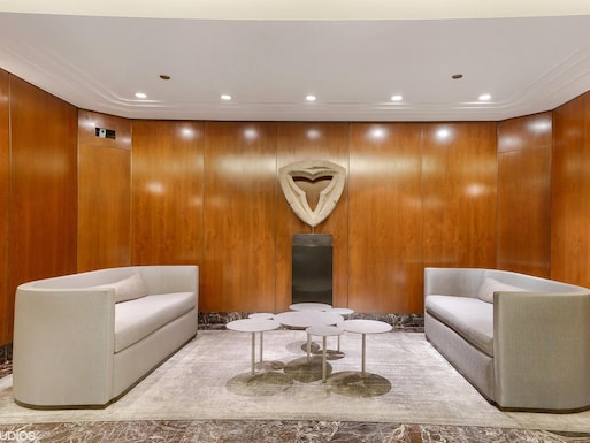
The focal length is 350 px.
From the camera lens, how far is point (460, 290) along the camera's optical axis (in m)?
4.31

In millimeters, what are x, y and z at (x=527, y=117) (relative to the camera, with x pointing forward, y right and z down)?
(4400, 3064, -1363)

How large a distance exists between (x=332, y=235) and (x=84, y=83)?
3433 millimetres

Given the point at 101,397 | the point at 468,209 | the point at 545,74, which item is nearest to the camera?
the point at 101,397

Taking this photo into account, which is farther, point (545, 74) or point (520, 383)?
point (545, 74)

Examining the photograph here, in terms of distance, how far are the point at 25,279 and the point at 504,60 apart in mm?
5269

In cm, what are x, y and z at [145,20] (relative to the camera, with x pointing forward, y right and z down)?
(263, -111, -150)

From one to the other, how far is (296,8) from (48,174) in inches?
136

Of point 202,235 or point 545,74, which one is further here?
point 202,235

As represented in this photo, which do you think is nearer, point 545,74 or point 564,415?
point 564,415

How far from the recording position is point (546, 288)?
3145 mm

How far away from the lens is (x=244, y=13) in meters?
2.61

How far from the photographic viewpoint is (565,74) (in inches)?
128

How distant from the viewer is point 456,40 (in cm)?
277

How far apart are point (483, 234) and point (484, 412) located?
112 inches

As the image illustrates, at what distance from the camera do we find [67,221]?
4435 mm

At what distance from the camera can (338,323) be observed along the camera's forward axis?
323 centimetres

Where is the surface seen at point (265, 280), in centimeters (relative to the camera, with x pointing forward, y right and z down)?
(494, -42, 83)

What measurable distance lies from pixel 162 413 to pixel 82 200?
321cm

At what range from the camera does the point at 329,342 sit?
4109mm

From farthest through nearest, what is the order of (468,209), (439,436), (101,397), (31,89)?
(468,209)
(31,89)
(101,397)
(439,436)

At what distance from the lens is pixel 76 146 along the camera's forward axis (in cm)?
461

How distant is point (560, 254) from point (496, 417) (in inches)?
101
